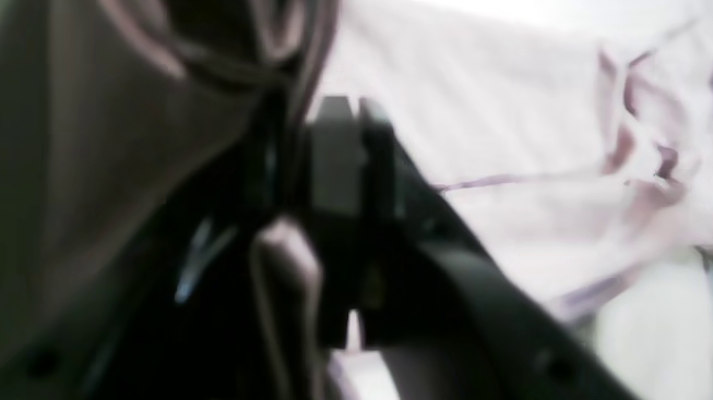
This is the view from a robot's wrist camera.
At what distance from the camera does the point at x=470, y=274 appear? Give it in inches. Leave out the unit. 3
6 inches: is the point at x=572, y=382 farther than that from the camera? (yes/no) No.
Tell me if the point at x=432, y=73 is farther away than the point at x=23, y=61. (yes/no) Yes.
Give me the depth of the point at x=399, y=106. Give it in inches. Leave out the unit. 8
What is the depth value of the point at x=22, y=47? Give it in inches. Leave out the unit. 5
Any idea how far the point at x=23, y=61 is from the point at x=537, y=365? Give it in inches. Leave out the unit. 5
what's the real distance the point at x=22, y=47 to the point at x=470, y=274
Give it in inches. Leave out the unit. 5
